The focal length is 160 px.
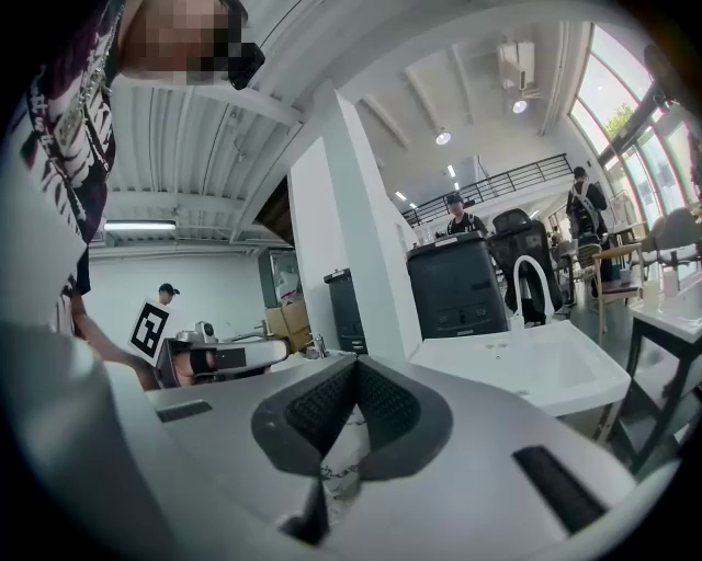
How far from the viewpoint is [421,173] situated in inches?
192.38

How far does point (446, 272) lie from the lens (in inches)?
36.82

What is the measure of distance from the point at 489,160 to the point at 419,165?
2.36m

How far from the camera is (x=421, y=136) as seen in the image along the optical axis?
3.90 metres

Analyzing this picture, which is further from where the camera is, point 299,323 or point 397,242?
point 299,323

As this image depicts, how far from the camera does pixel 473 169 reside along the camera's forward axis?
4277mm

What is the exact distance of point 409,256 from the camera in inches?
41.27

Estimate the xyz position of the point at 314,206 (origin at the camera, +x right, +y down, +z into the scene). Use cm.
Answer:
(-47.5, -78.5, 182.6)

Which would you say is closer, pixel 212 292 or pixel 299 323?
pixel 299 323

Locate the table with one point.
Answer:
(528, 366)

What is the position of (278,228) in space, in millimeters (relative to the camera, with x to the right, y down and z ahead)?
(-1448, -852, 2895)

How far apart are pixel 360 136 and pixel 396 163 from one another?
5.05m

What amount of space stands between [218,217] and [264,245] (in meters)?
1.27

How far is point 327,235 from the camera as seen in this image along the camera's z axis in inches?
73.73

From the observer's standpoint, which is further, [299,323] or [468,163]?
[468,163]

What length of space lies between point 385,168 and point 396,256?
18.111ft

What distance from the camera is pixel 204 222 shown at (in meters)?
2.51

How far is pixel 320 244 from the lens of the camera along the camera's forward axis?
1777 millimetres
